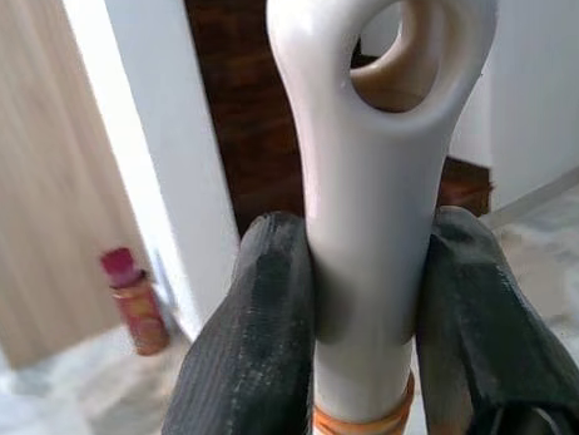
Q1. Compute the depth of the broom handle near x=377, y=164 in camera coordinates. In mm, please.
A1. 67 mm

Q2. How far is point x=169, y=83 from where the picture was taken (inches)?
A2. 36.1 in

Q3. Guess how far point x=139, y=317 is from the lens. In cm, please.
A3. 124.4 cm

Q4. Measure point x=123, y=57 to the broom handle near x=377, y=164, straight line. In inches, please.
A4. 35.3 in

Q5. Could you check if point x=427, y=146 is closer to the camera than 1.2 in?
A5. No

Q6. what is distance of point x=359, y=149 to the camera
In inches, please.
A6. 2.6 in

